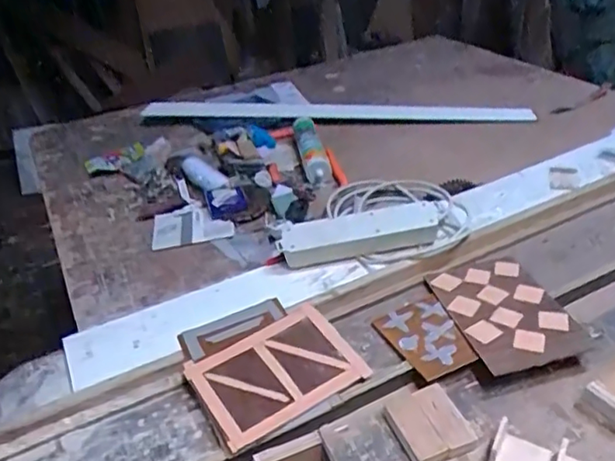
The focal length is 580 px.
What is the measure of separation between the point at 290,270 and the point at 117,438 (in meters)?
0.329

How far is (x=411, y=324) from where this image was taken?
706 millimetres

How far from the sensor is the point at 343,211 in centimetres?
93.5

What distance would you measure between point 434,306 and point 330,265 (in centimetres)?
18.4

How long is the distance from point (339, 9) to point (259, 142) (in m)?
1.368

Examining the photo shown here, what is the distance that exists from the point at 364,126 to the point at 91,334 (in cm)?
72.3

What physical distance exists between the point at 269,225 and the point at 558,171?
0.510m

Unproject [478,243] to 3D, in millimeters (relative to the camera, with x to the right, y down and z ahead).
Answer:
(243, 18, 812)

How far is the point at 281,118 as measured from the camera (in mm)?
1284

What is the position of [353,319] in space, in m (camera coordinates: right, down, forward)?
(0.060, 0.115, 0.743)

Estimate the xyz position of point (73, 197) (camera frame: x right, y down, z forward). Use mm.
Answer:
(-447, -63, 1121)

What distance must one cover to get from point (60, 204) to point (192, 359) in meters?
0.593

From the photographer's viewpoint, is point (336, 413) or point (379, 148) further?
point (379, 148)

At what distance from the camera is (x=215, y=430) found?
0.614 m

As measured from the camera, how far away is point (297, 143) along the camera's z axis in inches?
45.16

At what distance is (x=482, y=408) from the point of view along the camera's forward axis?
625 millimetres

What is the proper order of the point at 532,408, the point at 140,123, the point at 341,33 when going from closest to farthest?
1. the point at 532,408
2. the point at 140,123
3. the point at 341,33

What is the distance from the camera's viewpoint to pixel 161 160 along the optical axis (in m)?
1.168

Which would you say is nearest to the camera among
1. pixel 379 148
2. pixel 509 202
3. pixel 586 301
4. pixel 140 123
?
pixel 586 301

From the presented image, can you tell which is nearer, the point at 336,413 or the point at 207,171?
the point at 336,413

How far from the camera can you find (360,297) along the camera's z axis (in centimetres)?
74.8

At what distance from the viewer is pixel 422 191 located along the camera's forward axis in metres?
0.953

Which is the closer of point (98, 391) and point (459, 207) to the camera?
point (98, 391)
